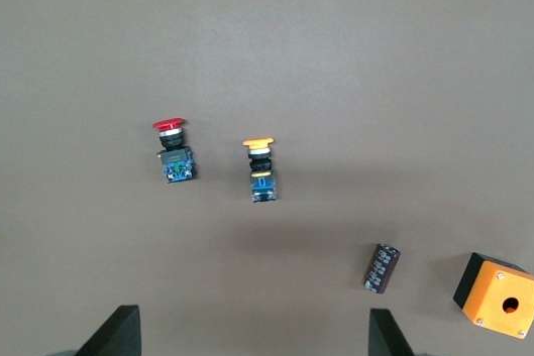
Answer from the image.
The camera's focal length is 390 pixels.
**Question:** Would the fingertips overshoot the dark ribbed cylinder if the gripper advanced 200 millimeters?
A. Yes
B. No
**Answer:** B.

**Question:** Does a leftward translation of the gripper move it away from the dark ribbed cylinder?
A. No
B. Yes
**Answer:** B.

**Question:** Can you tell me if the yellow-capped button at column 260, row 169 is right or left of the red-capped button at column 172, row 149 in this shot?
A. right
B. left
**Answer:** A.

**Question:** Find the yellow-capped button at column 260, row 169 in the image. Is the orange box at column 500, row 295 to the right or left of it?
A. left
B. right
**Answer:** B.

